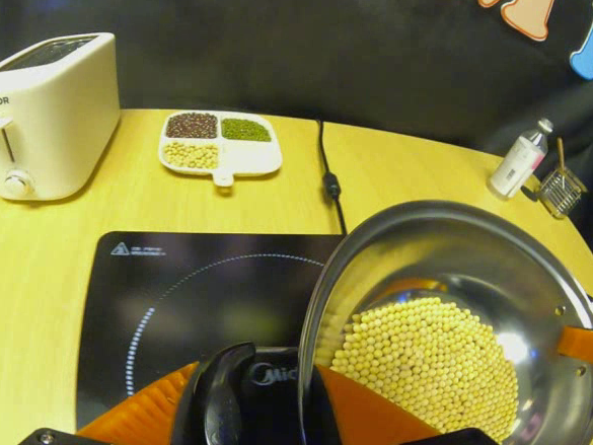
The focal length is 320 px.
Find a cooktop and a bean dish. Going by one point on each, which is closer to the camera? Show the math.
Cooktop: pixel (196, 298), depth ~ 21.4 cm
Bean dish: pixel (219, 142), depth ~ 40.4 cm
Comparison: 21.4 < 40.4
Closer: cooktop
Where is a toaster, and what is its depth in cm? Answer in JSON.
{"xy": [45, 115], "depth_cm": 22.0}
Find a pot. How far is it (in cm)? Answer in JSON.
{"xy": [450, 317], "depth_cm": 21.5}
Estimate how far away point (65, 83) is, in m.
0.221
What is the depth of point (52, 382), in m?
0.184
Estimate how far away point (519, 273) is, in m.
0.200
